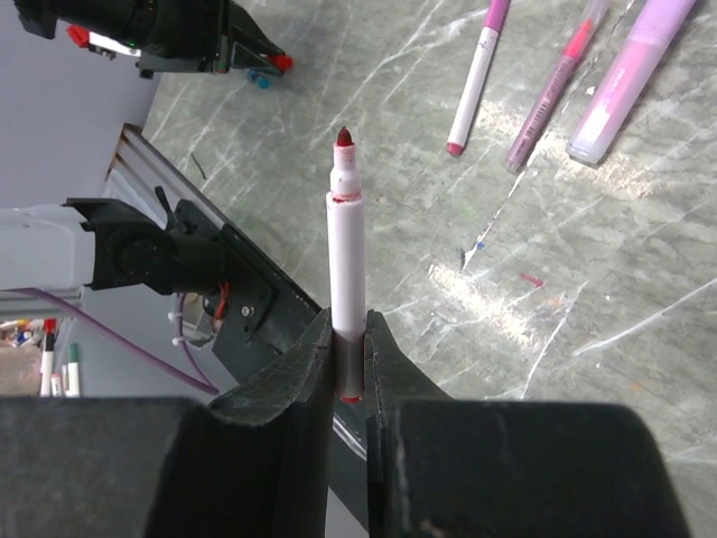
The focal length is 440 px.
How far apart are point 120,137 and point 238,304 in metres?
0.364

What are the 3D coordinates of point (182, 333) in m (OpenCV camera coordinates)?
(-0.221, 0.080, 0.524)

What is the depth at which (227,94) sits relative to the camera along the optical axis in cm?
50.7

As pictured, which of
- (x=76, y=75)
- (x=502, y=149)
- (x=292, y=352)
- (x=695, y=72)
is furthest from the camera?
(x=76, y=75)

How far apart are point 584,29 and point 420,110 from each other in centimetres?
12.7

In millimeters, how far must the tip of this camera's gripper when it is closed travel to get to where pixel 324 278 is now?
266

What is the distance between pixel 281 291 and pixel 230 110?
0.226m

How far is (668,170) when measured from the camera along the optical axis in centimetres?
26.3

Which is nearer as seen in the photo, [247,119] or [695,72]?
[695,72]

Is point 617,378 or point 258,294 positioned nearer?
point 617,378

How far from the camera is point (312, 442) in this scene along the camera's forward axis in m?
0.066

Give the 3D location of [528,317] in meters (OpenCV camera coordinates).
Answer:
(0.112, 0.036, 0.306)

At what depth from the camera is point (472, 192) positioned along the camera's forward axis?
333mm

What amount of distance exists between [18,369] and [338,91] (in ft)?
2.415

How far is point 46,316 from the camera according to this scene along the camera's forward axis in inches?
26.02

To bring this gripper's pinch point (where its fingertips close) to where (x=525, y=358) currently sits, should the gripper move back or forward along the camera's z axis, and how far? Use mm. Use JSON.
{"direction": "forward", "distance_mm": 157}

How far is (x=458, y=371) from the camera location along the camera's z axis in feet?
1.095

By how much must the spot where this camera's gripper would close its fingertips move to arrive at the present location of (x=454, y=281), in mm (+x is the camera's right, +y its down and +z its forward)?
(73, -7, 190)

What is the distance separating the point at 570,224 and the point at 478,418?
0.959ft

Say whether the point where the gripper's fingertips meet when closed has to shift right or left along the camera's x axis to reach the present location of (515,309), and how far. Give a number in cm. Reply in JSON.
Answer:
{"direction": "right", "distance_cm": 11.1}

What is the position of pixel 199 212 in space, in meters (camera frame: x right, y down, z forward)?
(-0.196, -0.063, 0.515)

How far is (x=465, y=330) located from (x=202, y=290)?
282mm

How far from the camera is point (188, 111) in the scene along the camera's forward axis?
1.809 feet

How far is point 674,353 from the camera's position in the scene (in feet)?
0.843

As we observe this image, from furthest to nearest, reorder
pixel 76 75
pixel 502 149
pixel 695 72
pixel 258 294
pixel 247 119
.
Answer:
1. pixel 76 75
2. pixel 247 119
3. pixel 258 294
4. pixel 502 149
5. pixel 695 72

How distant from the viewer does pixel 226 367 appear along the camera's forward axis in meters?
0.481

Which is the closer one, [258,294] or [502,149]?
[502,149]
